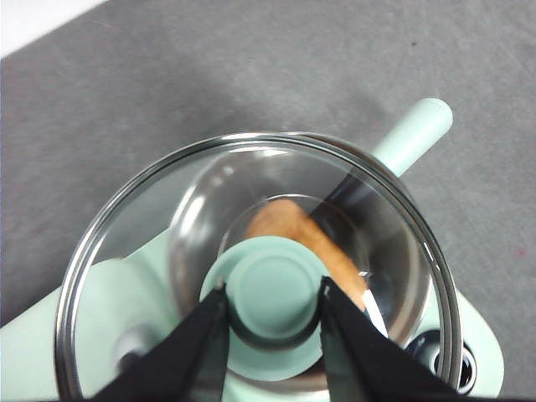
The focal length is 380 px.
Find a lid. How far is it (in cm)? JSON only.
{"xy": [228, 190], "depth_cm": 18.3}
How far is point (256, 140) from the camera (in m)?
0.17
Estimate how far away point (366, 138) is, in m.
0.41
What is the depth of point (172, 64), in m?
0.44
